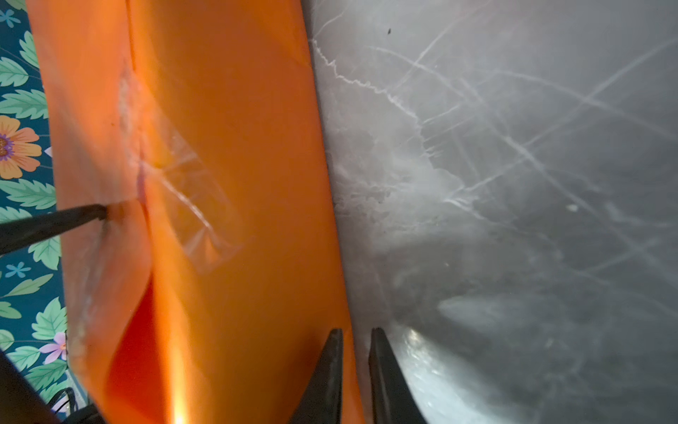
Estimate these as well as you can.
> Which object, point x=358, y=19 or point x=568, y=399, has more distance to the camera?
Point x=358, y=19
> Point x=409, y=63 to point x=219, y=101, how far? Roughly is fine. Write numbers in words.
Eight centimetres
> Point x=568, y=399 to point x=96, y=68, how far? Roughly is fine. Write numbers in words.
Twenty centimetres
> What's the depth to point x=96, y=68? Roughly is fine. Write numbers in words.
Eight centimetres
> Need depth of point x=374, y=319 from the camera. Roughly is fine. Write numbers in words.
Twelve centimetres
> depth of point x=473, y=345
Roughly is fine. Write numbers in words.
Nine centimetres
